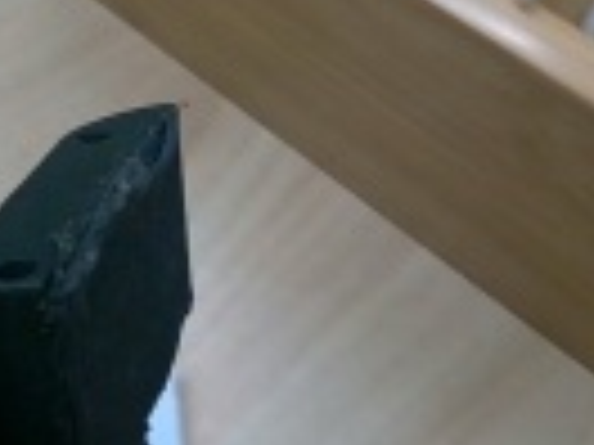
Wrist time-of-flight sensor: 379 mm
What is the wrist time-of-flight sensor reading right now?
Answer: 379 mm
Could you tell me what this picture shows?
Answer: A dark, angular gripper part with a rough edge juts in from the left over a pale wood-like surface, with a browner wooden band running diagonally across the upper right.
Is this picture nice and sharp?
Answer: No, it's quite blurry.
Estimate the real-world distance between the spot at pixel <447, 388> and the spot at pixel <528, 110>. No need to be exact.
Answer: 7 centimeters
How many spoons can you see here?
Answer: There are no spoons in view.
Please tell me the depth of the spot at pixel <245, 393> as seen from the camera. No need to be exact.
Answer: 20 centimeters
